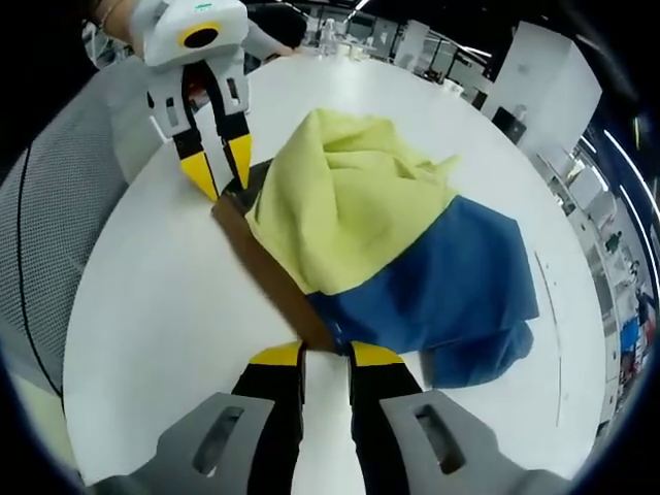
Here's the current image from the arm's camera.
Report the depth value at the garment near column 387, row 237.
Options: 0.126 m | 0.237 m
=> 0.126 m
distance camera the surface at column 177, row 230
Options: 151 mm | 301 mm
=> 151 mm
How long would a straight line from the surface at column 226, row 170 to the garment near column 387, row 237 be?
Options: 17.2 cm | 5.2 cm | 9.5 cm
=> 17.2 cm
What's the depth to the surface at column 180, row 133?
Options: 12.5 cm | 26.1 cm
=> 12.5 cm
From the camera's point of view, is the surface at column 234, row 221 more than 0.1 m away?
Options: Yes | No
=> Yes
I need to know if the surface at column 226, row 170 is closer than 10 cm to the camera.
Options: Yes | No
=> No
